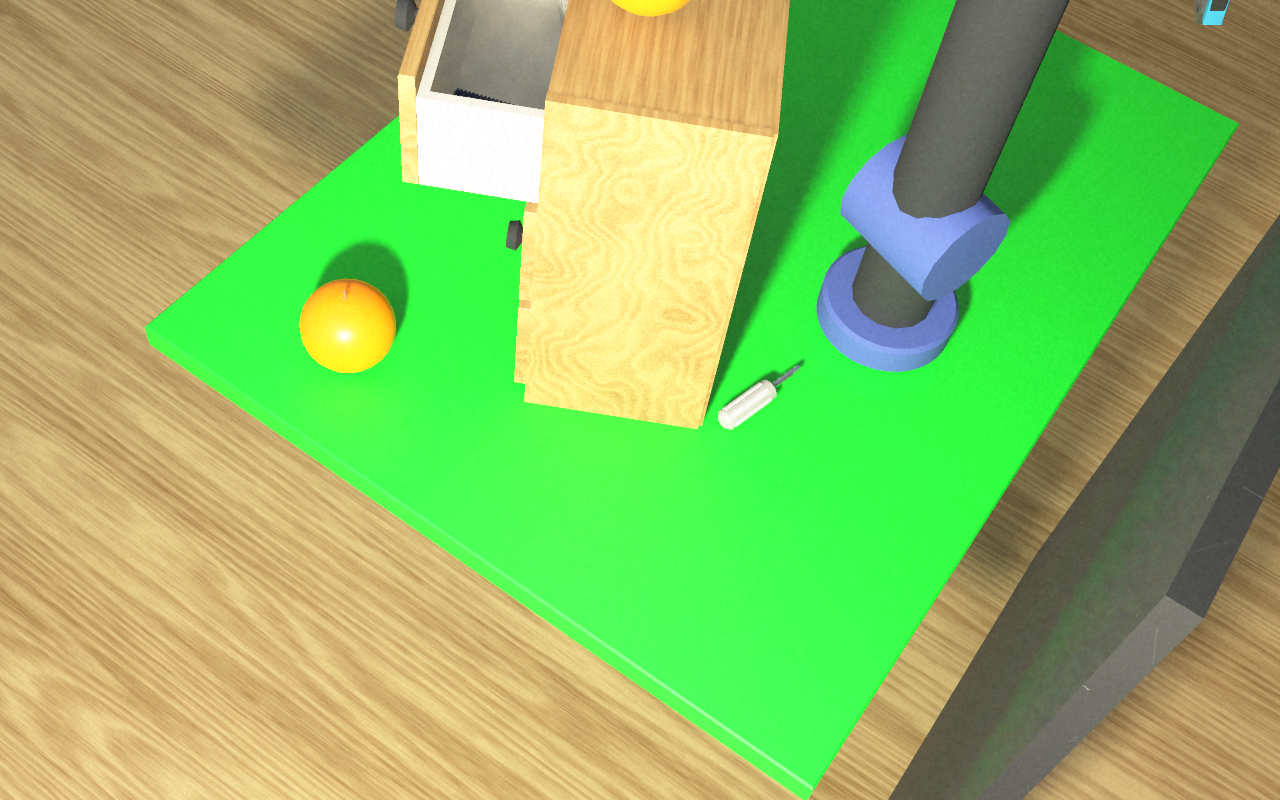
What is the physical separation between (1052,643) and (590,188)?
1.612 feet

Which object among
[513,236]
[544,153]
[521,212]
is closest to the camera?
[544,153]

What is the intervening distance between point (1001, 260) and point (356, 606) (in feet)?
3.80

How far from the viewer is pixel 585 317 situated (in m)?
1.15

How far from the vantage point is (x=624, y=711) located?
2.09 meters

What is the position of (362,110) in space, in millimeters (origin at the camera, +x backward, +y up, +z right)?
(-2707, 552, -529)

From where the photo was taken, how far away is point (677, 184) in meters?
1.01

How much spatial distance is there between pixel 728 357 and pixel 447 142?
1.283 ft

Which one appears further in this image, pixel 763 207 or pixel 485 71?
pixel 763 207

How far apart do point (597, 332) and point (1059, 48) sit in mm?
756

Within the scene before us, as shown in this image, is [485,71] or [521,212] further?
[521,212]

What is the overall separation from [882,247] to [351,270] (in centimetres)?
48.8

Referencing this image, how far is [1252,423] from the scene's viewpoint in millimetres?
755

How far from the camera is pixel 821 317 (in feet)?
4.37

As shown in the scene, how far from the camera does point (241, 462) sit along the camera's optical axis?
7.387 feet

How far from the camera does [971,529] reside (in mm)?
1236

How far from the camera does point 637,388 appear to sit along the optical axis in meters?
1.22

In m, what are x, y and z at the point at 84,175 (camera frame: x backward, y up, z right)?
(-2.545, 0.403, -0.996)

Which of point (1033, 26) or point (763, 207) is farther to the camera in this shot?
point (763, 207)

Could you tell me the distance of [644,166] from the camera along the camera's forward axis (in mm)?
1000

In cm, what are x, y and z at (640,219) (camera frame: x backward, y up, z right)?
(-104.6, 13.3, 0.0)

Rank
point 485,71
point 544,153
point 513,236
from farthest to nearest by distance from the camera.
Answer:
point 513,236, point 485,71, point 544,153

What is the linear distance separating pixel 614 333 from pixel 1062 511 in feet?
4.67
